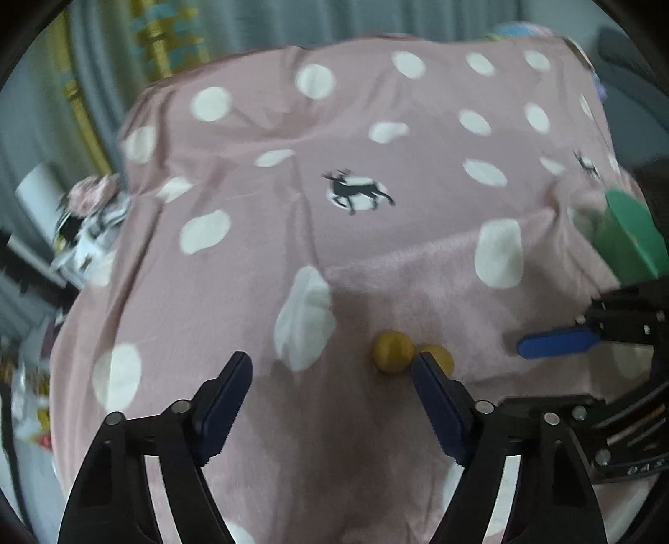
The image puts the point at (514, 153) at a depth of 336 mm.
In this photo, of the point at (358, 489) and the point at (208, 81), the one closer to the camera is the point at (358, 489).
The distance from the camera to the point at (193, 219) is 292 mm.
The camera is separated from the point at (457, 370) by 156 mm.
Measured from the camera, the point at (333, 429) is 140 mm away.
